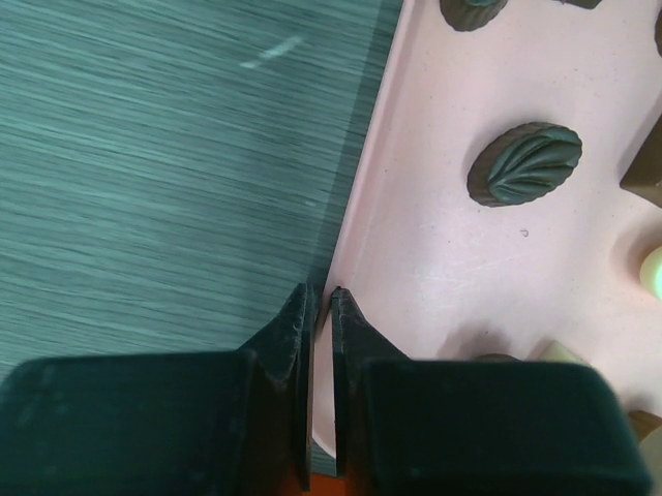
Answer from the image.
Should a planner that only sees the left half of the picture be able to grasp the pink tray @ (456,278)?
Answer:
No
Would the pink tray @ (456,278) have to move rightward in the picture to reach its centre?
Answer:
No
